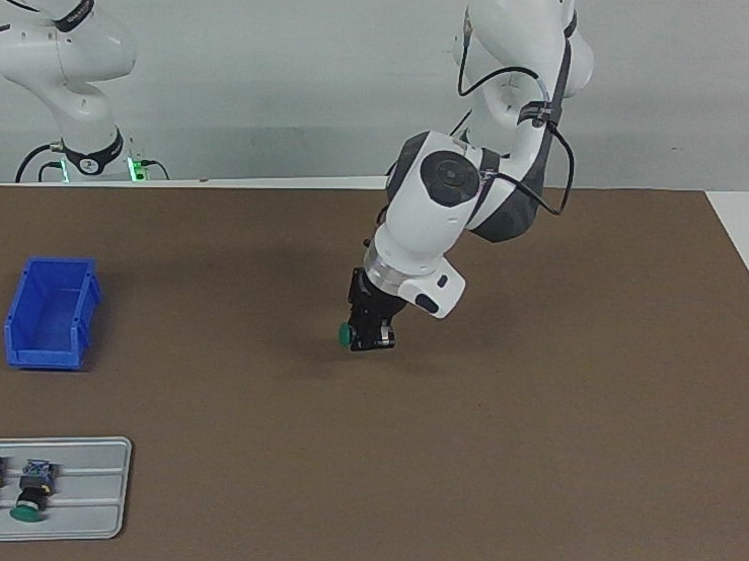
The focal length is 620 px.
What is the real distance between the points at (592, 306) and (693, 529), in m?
0.382
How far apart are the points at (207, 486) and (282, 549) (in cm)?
13.8
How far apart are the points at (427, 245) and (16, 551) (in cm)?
66.8
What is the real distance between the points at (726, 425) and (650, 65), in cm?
122.9
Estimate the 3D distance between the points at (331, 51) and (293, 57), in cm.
10.5
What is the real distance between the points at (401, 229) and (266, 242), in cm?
49.0
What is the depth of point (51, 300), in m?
1.071
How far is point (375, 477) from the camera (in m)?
0.903
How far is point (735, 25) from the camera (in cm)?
166.9
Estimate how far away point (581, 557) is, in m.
0.841
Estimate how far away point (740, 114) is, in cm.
191.2
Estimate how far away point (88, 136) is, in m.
1.224
